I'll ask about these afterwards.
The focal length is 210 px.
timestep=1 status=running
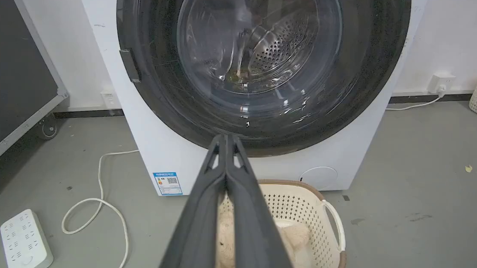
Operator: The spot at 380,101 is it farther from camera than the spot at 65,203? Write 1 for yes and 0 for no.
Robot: 0
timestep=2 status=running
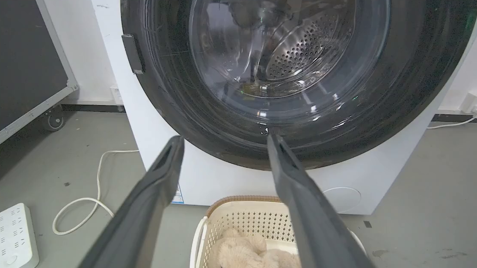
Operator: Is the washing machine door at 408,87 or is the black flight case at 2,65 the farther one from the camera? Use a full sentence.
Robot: Between the washing machine door at 408,87 and the black flight case at 2,65, the more distant from the lens is the black flight case.
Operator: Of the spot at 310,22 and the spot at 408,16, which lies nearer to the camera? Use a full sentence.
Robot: Of the spot at 310,22 and the spot at 408,16, the lower depth value goes to the spot at 408,16.
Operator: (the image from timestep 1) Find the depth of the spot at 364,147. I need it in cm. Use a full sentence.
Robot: The spot at 364,147 lies at roughly 55.0 centimeters from the camera.
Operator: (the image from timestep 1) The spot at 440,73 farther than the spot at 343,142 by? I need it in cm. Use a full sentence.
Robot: With the spot at 343,142 set to zero depth, the spot at 440,73 sits at 45.7 centimeters.
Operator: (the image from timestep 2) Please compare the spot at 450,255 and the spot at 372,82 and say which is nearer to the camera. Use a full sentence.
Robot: Of the two, the spot at 450,255 and the spot at 372,82, the one nearest the camera is the spot at 372,82.
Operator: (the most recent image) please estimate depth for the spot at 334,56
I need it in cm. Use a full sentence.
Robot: The z-distance from the camera to the spot at 334,56 is 37.9 centimeters.
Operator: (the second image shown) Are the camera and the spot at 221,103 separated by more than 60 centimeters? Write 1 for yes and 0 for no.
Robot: 0
